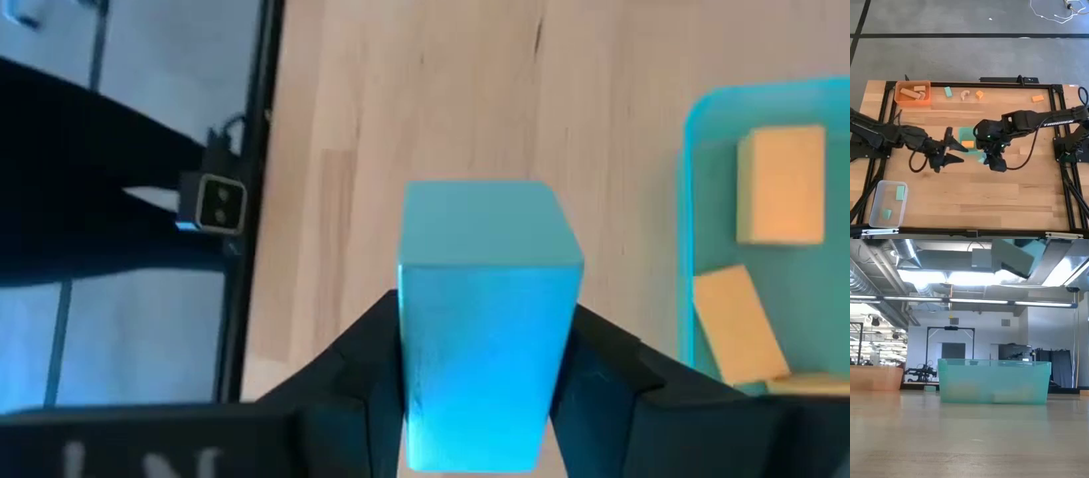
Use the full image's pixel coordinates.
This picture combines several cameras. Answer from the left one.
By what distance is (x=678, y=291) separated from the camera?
0.26m

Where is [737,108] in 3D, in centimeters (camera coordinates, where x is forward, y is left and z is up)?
(21.8, -16.2, 6.6)

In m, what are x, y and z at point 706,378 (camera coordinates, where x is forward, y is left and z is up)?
(0.061, -0.041, -0.020)

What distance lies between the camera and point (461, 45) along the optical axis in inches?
12.89

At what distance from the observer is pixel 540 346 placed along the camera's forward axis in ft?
0.26

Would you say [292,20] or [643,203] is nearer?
[643,203]

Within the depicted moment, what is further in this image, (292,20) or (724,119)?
(292,20)

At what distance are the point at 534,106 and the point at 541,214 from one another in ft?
0.80

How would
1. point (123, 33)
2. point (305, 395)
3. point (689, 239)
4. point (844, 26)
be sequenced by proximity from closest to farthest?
point (305, 395) < point (689, 239) < point (844, 26) < point (123, 33)

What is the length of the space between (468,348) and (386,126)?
0.942 feet

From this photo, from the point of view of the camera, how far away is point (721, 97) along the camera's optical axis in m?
0.21

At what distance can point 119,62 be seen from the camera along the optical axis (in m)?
1.52

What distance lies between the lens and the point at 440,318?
0.255 feet

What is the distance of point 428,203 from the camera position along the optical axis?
0.09 meters

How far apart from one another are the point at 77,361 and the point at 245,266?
4.898 ft

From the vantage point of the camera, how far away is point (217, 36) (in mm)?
1356

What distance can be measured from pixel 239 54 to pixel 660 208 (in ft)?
4.53
